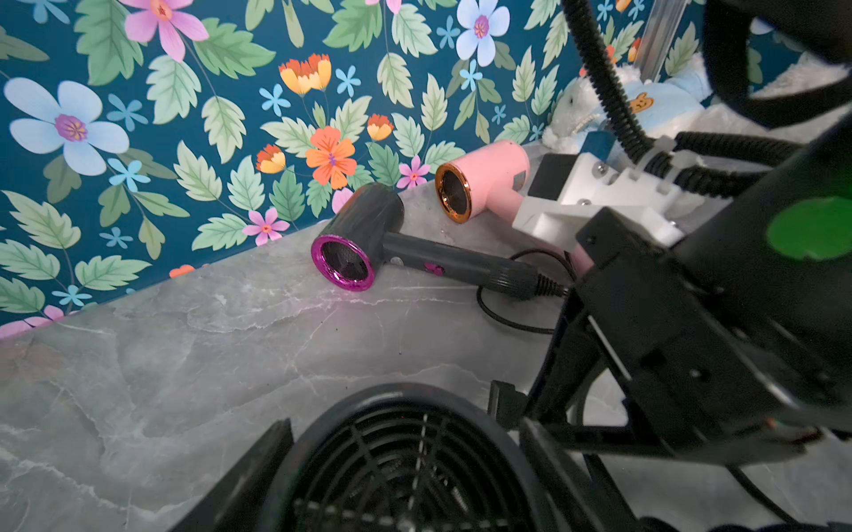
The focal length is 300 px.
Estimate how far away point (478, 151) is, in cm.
38.0
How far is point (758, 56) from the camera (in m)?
0.435
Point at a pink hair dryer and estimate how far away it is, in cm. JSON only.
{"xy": [477, 181], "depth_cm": 35.9}
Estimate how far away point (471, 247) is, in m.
0.378
